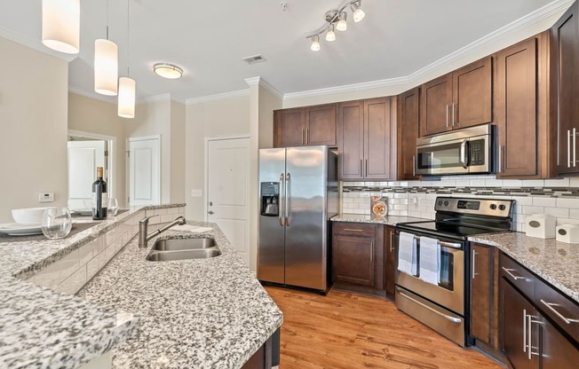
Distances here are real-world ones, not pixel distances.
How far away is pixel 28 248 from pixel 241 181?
3.11 meters

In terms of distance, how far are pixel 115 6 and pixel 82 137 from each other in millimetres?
2659

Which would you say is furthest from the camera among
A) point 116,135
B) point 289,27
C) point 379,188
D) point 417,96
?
point 116,135

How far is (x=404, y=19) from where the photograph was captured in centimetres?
220

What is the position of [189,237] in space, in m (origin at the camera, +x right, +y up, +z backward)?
(-0.75, -0.40, -2.04)

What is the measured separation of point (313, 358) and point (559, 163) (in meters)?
2.15

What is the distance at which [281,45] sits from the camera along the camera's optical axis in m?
2.63

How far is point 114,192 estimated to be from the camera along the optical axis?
426cm

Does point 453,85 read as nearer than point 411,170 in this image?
Yes

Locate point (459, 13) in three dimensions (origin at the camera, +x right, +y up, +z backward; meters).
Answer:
(1.33, 1.34, -2.12)

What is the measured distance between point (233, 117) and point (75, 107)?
2.19 m

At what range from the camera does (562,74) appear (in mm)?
1736

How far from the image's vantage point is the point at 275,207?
3324 millimetres

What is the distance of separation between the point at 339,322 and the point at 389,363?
0.62 m

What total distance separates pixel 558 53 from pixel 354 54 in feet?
5.12

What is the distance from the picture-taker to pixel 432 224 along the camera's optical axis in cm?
274

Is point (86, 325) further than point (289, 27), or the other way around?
point (289, 27)

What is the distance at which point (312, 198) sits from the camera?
10.4ft

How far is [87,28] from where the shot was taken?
2340mm

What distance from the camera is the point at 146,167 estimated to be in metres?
4.29

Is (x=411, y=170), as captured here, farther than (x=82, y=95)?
No

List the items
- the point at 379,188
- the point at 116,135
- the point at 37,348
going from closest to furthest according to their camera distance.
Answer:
the point at 37,348, the point at 379,188, the point at 116,135

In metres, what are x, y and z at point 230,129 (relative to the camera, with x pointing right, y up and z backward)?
(-0.88, 0.82, -4.04)
